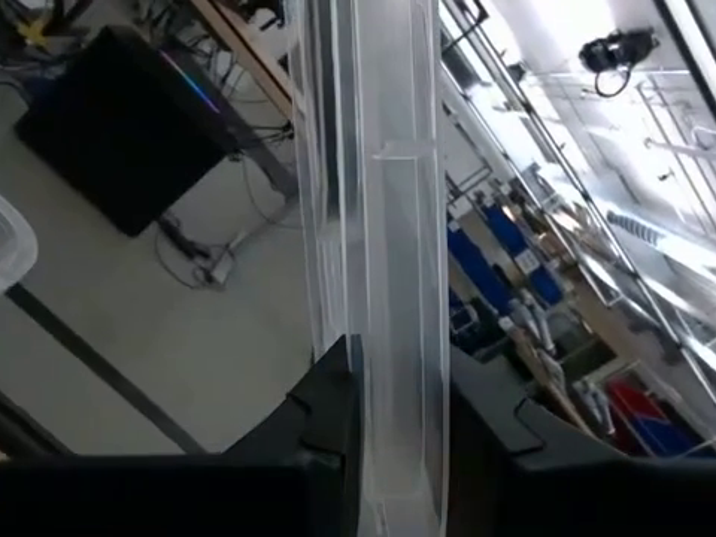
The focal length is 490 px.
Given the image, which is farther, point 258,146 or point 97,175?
point 258,146

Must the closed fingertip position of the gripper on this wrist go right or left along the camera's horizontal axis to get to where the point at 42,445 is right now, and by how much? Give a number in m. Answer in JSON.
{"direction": "left", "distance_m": 0.241}

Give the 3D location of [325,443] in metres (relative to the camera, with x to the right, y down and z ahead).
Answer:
(-0.004, 0.022, 0.060)

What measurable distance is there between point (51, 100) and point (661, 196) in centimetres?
466.4

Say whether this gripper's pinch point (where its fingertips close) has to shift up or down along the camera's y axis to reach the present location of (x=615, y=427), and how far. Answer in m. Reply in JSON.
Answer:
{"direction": "down", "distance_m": 1.275}

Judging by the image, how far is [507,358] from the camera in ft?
11.532

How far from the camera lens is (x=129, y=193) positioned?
2.384m

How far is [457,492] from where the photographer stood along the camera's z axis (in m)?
0.080

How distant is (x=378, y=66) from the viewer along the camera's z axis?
7.4 cm

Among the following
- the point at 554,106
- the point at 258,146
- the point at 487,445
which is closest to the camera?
the point at 487,445

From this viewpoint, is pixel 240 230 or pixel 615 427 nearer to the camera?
pixel 240 230

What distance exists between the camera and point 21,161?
2197 mm

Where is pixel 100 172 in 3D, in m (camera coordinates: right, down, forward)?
(-1.266, -0.473, 2.334)

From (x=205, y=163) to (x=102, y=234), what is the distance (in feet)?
2.103

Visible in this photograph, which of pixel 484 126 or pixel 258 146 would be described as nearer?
pixel 258 146

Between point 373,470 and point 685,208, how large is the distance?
5.087 metres

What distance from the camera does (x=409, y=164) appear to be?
0.076 m

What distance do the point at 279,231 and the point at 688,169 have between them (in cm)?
337.6

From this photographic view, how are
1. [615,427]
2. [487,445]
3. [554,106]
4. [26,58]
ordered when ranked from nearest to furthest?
1. [487,445]
2. [26,58]
3. [615,427]
4. [554,106]

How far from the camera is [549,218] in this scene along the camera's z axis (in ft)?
16.162

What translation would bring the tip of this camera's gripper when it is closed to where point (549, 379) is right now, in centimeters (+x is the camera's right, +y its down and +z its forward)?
(120.0, 68.3, 297.5)

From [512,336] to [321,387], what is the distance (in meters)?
3.653

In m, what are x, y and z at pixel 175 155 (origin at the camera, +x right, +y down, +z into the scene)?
(-0.883, -0.543, 2.307)

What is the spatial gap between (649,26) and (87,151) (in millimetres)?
3851

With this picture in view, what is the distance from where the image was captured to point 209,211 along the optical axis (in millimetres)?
2865

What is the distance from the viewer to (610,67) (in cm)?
389.3

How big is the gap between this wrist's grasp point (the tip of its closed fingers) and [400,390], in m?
0.030
